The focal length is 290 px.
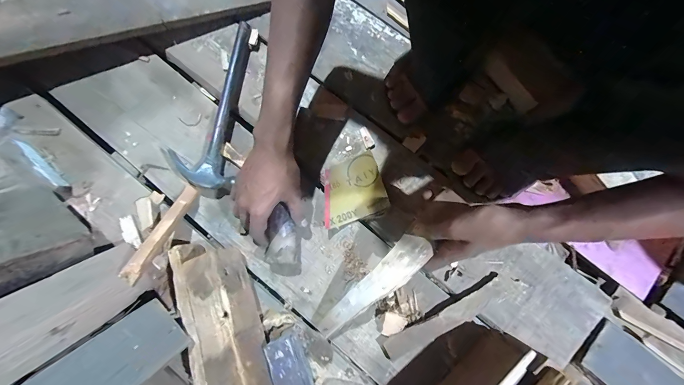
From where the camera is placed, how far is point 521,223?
315mm

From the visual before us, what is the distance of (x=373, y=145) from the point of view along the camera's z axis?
514 millimetres

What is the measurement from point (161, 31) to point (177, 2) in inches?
2.34

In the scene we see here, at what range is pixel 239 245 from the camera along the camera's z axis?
1.596ft

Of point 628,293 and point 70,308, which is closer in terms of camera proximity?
point 70,308

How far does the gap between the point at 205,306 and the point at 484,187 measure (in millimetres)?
461

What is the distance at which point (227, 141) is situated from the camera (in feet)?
1.67

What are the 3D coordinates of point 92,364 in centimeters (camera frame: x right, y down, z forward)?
(-28.5, 19.6, 32.8)

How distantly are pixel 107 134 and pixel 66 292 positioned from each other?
0.959ft

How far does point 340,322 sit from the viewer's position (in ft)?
1.42

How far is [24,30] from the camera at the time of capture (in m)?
0.47

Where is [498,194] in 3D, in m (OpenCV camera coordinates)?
(0.254, 0.003, 0.467)

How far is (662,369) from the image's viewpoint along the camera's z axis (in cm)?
45.3

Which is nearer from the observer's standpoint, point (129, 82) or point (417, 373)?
point (417, 373)

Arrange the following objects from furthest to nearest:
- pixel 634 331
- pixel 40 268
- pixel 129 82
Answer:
pixel 129 82 → pixel 634 331 → pixel 40 268

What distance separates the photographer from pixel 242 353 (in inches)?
15.22

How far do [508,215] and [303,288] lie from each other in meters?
0.32

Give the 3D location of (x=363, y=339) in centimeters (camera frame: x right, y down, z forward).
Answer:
(3.5, 23.7, 46.3)

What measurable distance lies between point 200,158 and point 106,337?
29.2 centimetres

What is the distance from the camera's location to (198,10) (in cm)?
51.9

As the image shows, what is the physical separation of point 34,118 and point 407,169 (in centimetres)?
68.0

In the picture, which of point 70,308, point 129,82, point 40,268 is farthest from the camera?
point 129,82
